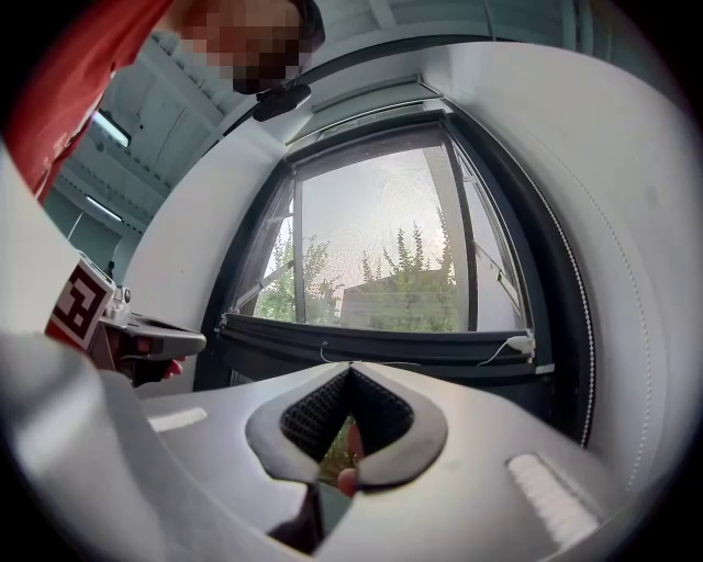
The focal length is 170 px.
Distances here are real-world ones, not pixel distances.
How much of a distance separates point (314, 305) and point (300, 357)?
42.1cm

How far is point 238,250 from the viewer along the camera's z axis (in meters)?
0.471

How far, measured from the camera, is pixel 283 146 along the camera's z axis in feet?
2.152

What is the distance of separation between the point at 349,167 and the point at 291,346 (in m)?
0.713

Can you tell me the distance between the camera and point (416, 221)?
0.523 m

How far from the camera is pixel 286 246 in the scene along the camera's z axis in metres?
0.684

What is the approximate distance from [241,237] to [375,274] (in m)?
0.472

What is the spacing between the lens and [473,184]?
36.4 cm

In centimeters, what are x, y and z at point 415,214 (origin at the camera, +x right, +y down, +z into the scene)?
(22.4, -22.9, 52.5)

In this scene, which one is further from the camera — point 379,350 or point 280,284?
point 280,284

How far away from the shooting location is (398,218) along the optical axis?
1.803 feet

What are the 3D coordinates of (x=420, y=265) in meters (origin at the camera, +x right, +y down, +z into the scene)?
(0.229, -0.054, 0.519)

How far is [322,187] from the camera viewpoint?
687 millimetres

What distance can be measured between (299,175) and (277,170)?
0.115 m

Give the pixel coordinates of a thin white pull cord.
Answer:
[498,351]

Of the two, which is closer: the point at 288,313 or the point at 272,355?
the point at 272,355

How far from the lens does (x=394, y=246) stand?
0.553m

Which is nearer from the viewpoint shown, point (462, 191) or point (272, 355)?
point (272, 355)
